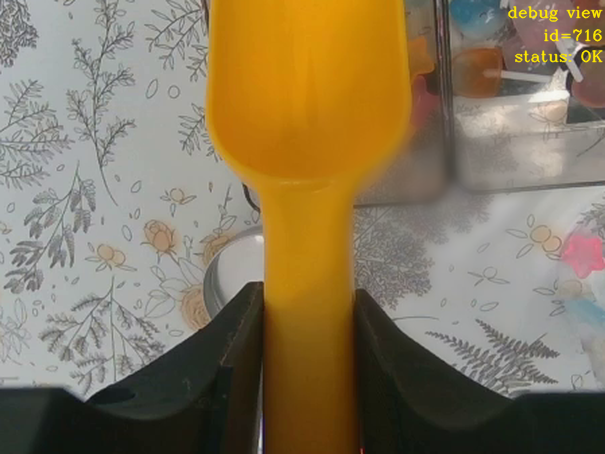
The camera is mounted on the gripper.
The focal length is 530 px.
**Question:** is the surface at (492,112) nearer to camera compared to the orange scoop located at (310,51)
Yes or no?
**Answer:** No

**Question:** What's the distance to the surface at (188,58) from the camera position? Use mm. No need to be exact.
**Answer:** From where the picture was taken, the surface at (188,58) is about 251 mm away.

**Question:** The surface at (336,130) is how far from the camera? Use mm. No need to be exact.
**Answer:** The distance between the lens and the surface at (336,130) is 139 mm.

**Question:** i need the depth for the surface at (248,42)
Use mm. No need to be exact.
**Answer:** From where the picture was taken, the surface at (248,42) is about 161 mm away.

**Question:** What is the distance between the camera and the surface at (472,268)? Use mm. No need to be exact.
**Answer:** Measured from the camera, the surface at (472,268) is 270 mm away.

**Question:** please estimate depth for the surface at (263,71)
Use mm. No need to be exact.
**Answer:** The distance between the camera and the surface at (263,71) comes out to 156 mm.

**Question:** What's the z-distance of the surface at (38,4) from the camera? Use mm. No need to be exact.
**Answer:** The estimated depth of the surface at (38,4) from the camera is 254 mm.

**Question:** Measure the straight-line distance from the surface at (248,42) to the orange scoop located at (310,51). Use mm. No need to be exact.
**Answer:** Going straight from the surface at (248,42) to the orange scoop located at (310,51) covers 19 mm.

